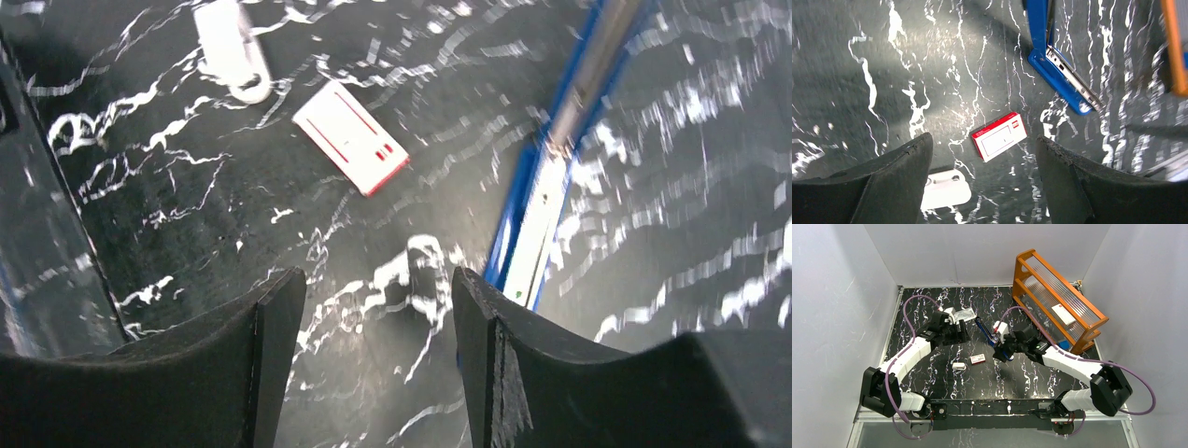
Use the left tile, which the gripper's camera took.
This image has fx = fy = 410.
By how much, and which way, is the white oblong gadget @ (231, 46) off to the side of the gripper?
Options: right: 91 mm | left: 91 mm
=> left: 91 mm
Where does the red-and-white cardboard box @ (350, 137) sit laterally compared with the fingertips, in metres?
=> Left: 0.019 m
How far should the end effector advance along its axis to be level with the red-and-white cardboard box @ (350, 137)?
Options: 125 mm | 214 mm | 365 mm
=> 125 mm
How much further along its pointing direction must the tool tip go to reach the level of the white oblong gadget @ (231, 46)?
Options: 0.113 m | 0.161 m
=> 0.161 m
